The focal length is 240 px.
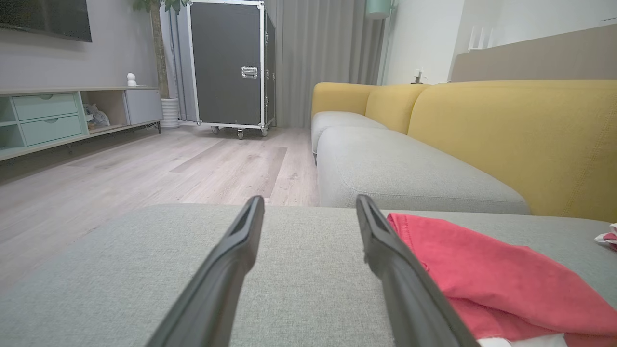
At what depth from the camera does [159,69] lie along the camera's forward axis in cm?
269.5

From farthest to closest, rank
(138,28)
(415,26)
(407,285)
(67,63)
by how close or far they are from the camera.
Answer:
(138,28)
(415,26)
(67,63)
(407,285)

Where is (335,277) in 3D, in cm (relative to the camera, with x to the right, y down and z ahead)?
(3.0, 10.4, 25.8)

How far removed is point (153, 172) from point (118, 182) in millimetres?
203

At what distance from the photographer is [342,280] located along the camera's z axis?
255 millimetres

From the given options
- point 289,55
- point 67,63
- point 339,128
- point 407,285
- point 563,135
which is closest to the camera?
point 407,285

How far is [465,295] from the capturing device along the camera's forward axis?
0.638 feet

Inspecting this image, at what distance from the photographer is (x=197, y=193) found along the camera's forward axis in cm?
129.2

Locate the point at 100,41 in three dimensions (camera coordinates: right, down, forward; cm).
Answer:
(-193.2, -132.5, 209.0)

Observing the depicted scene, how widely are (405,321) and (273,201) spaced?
1226mm

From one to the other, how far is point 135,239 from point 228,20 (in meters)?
2.497

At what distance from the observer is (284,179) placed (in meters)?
1.577

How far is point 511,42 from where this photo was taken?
142.6cm

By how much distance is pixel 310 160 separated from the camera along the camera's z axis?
2.007 meters

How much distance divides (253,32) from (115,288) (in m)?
2.524

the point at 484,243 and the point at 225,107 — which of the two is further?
the point at 225,107

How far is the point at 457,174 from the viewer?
2.406 feet

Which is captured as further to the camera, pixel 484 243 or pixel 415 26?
pixel 415 26

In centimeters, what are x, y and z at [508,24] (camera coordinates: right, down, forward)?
(130.1, -103.5, 145.3)

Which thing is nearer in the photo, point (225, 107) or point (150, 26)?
point (225, 107)

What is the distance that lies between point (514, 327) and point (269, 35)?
2932 millimetres

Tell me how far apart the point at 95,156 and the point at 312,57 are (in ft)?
9.128

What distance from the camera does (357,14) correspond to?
123.22 inches
